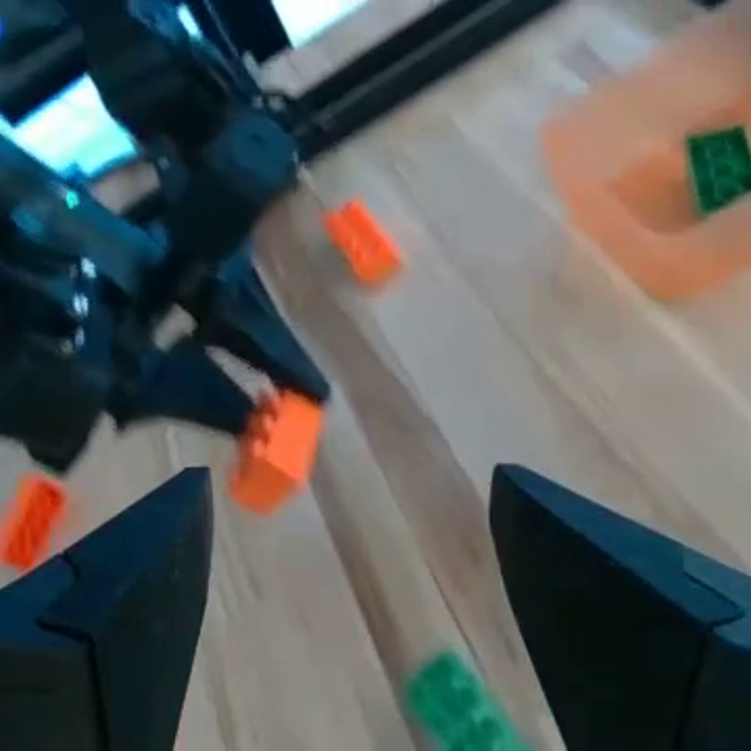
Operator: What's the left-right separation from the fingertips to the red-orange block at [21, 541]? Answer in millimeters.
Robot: Left 206 millimeters.
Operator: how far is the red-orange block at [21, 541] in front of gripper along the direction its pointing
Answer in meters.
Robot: About 0.308 meters.
